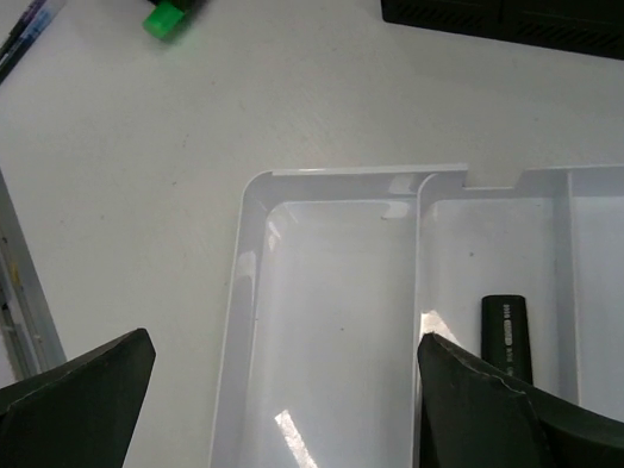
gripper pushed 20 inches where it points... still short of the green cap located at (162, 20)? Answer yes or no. No.
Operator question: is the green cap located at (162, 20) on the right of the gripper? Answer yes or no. No.
